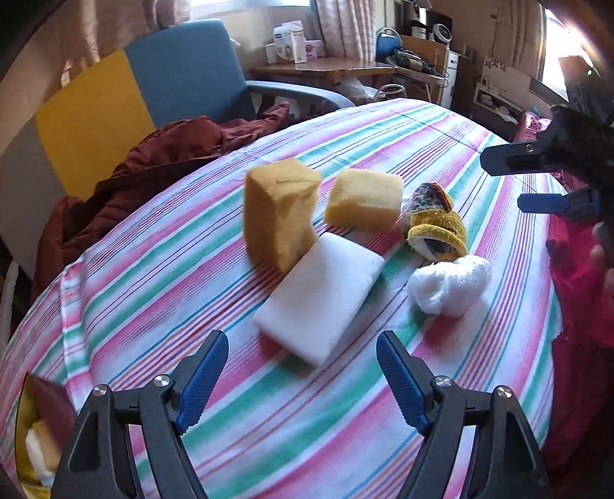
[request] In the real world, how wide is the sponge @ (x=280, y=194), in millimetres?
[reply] About 53 mm, judging by the image.
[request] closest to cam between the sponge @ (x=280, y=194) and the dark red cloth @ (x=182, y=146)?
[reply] Closer: the sponge
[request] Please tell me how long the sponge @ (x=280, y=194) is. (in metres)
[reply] I'd guess 0.088 m.
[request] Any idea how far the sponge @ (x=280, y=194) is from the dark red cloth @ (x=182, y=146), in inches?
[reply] They're about 13.6 in apart.
